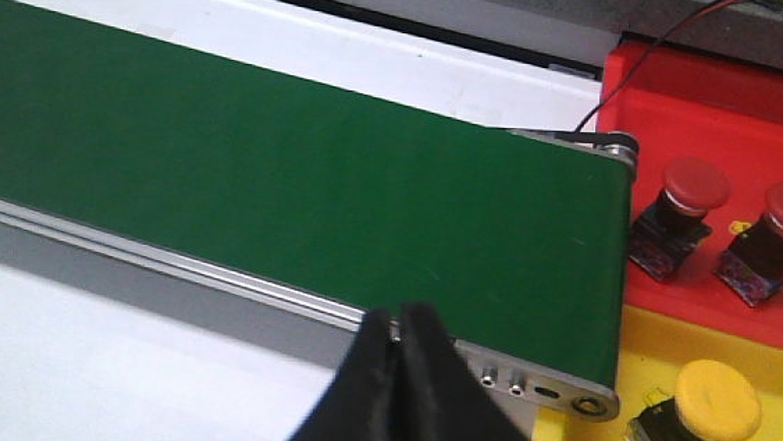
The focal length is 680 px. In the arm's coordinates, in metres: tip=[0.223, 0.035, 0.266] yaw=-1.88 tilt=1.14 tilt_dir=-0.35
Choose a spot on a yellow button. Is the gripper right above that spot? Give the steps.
Yellow button: pixel (719, 405)
Going straight down, the gripper lands: below the picture
Offset right in the picture ~ 0.152 m
Offset up in the picture ~ 0.082 m
Picture right, in the arm's axes = (cos(yaw), sin(yaw)) = (cos(-1.88), sin(-1.88)) = (-0.304, -0.953)
Picture up, in the arm's axes = (-sin(yaw), cos(yaw)) = (0.953, -0.304)
Move = offset right * picture right + offset up * picture up = 0.152 * (-0.304, -0.953) + 0.082 * (0.953, -0.304) = (0.032, -0.170) m
New position = tip + move = (0.223, 0.035) + (0.032, -0.170) = (0.255, -0.135) m
Distance to move = sqrt(0.032**2 + (-0.170)**2) = 0.173 m
Lined up (within 0.02 m)? 0.173 >= 0.02, so no
